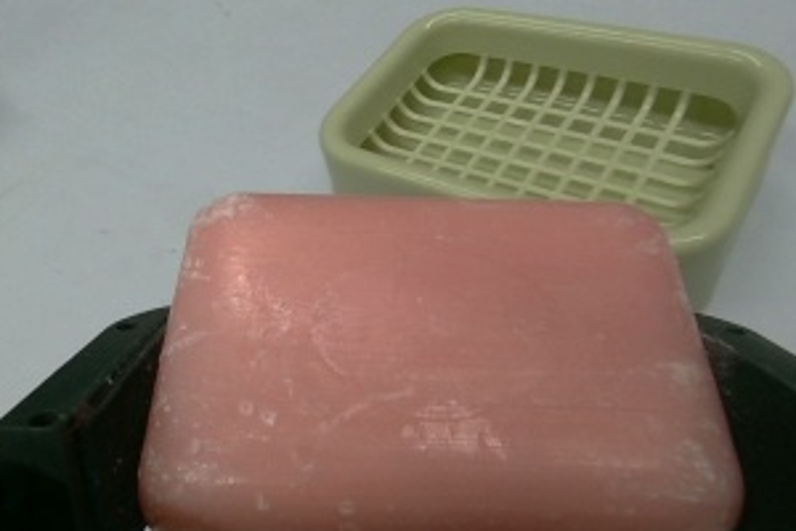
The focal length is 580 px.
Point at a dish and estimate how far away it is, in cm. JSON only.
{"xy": [574, 126], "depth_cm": 18.5}
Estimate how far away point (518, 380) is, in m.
0.071
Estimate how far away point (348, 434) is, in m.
0.067
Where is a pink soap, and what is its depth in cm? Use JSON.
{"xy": [436, 380], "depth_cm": 7.0}
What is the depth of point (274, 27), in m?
0.287
